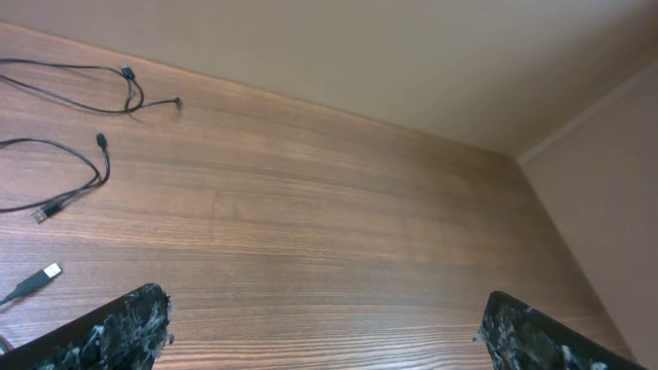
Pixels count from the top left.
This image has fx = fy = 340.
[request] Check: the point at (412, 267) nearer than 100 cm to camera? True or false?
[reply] True.
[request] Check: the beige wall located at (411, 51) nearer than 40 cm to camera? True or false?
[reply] False.
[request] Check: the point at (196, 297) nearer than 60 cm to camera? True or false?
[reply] True.
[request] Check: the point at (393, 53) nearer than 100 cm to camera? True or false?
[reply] True.
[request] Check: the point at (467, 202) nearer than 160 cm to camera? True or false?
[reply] True.
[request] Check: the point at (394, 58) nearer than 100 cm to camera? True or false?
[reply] True.
